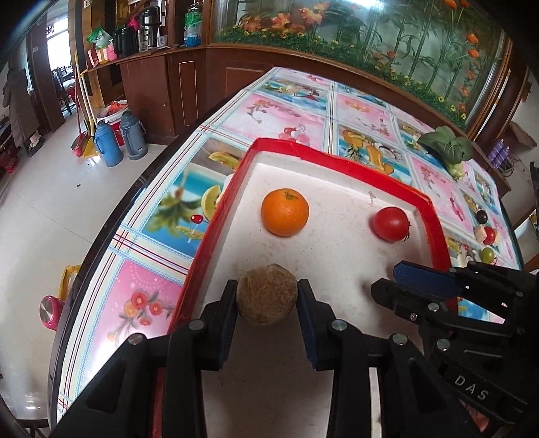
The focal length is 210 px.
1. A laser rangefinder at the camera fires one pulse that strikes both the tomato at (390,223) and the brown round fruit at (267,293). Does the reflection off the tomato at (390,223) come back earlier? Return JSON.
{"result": "no"}
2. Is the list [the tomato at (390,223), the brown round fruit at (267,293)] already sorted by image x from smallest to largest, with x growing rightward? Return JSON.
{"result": "no"}
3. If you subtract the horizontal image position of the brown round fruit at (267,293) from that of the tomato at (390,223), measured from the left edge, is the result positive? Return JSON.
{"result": "yes"}
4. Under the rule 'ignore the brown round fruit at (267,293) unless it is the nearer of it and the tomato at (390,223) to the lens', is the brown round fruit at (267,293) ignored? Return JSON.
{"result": "no"}
